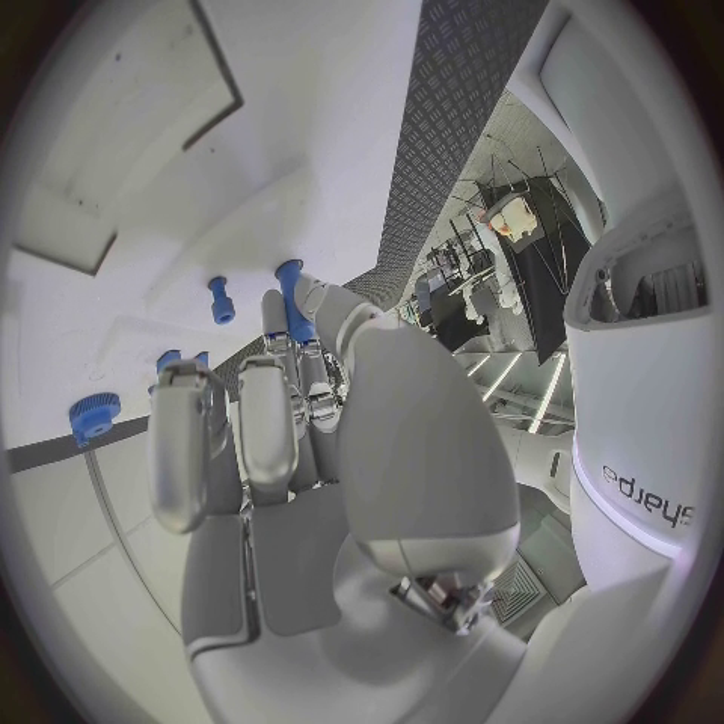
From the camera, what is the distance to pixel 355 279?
9.65 inches

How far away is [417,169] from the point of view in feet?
0.371

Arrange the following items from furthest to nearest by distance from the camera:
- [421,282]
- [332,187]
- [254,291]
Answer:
1. [421,282]
2. [254,291]
3. [332,187]

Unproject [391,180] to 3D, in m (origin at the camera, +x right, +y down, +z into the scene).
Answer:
(0.024, -0.096, 0.113)

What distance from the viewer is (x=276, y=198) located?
0.079m

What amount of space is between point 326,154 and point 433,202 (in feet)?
0.426

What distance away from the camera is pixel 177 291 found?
82mm

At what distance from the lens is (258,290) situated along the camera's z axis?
0.140 m

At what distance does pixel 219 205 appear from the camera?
61 millimetres

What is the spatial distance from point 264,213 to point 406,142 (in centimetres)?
8.4

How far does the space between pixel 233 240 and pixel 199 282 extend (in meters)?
0.030

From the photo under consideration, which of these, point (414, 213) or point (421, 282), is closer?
point (414, 213)

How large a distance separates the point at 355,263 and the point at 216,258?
5.60 inches

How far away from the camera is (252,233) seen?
8.7 cm

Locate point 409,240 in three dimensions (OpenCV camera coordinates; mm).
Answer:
(64, -114, 218)

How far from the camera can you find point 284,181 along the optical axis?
0.074 meters

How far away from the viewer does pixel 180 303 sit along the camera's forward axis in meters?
0.092

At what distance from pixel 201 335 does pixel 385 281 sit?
269mm

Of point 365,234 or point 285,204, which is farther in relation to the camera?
point 365,234

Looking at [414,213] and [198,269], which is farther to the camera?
[414,213]

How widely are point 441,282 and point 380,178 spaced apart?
8.690 feet

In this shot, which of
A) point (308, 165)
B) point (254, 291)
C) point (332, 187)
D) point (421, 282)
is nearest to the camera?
point (308, 165)

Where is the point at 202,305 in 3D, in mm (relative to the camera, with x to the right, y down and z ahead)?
(-100, -29, 109)
